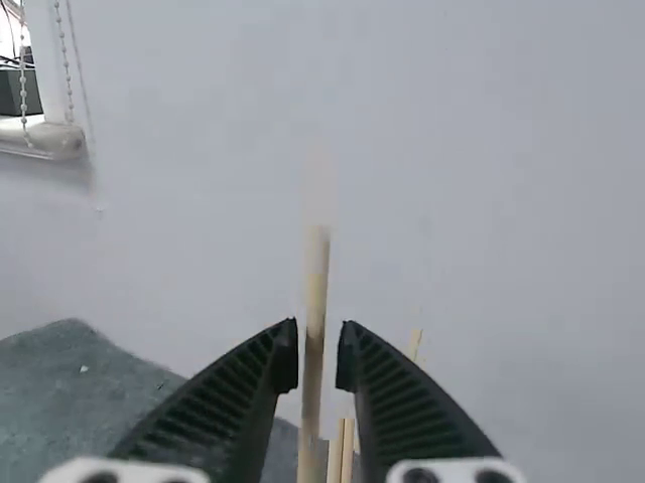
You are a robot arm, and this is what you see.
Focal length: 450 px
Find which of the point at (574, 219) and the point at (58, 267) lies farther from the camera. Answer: the point at (58, 267)
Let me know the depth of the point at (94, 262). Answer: 0.514 metres
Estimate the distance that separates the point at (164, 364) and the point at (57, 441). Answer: 0.137 metres
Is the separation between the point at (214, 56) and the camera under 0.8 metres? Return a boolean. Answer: true
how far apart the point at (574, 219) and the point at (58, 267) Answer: 0.542 metres
